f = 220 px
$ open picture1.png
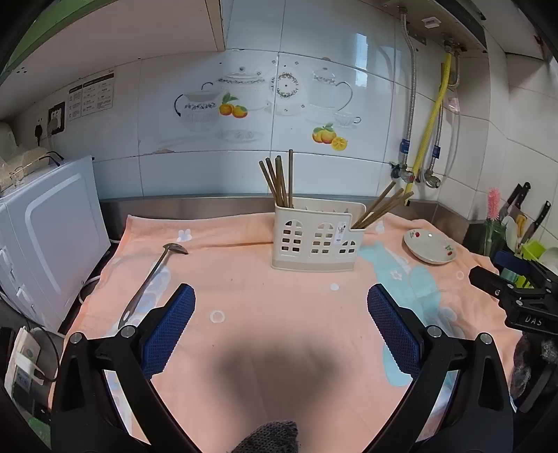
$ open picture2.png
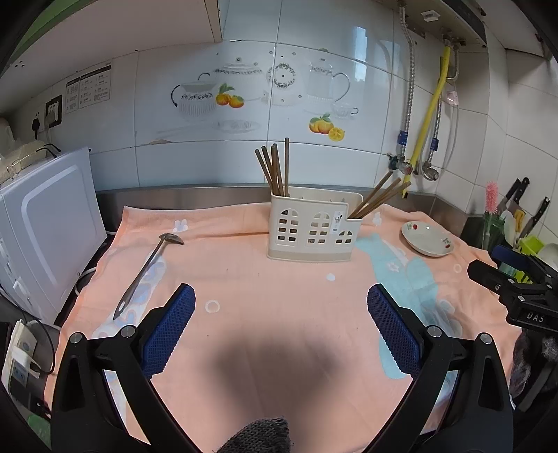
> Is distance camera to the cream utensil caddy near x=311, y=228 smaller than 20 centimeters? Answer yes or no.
No
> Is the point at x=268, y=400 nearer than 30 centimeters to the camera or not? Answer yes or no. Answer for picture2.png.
Yes
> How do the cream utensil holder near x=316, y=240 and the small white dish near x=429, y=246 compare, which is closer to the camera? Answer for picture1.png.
Closer: the cream utensil holder
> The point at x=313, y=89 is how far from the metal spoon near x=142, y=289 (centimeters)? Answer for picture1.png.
roughly 57.0 centimeters
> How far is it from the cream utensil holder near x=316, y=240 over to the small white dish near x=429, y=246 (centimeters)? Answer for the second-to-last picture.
Approximately 43.0 centimeters.
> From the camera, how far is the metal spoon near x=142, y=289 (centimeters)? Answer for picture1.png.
Approximately 33.0 centimeters.
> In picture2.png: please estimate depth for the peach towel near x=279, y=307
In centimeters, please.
Close to 34.3 centimeters.
